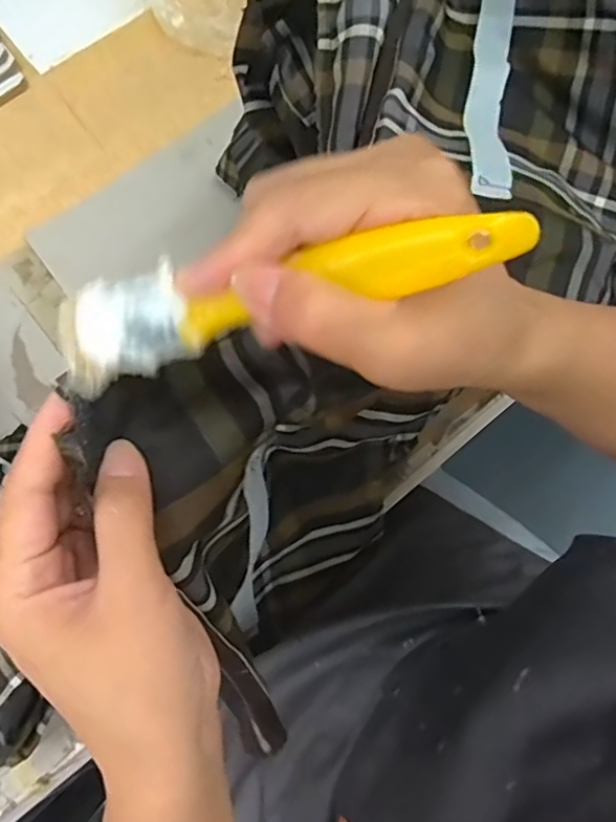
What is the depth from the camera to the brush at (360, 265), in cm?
19.0
